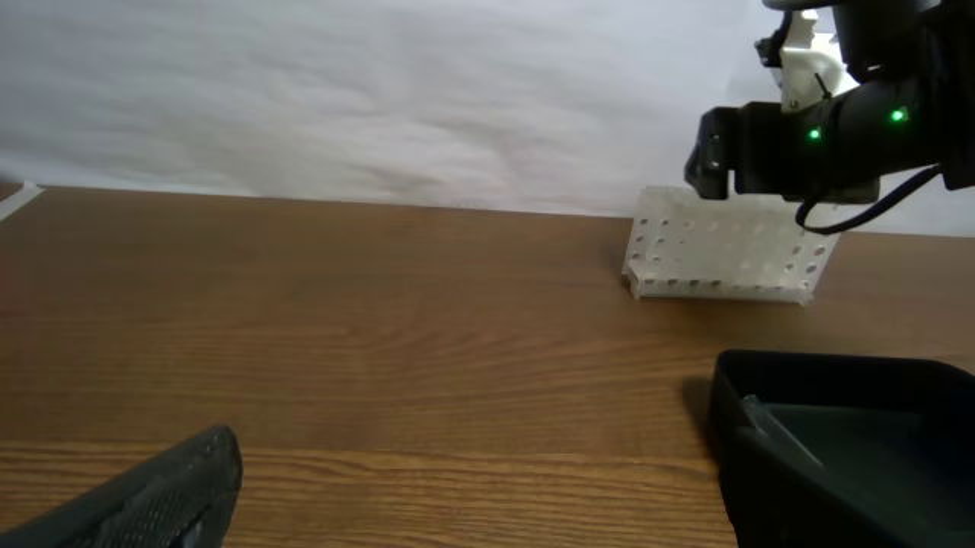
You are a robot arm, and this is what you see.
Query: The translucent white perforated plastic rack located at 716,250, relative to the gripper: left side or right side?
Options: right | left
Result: right
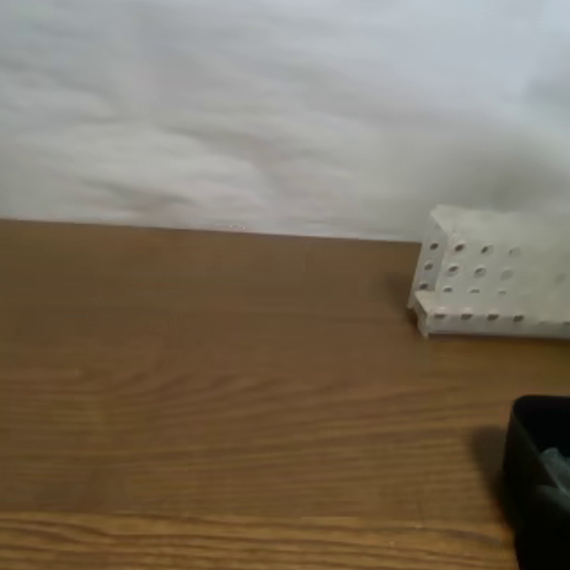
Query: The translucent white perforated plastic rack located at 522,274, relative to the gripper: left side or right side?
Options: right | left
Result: right
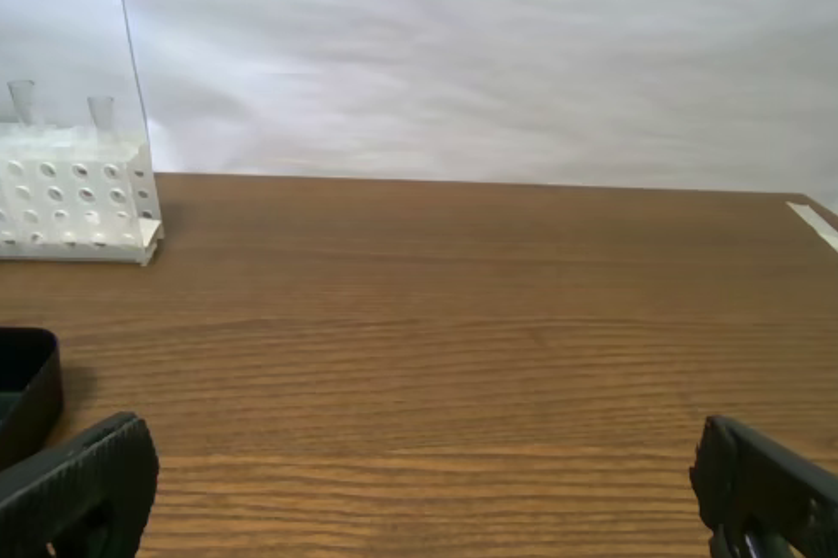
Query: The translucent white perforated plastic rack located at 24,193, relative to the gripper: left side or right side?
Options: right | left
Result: left
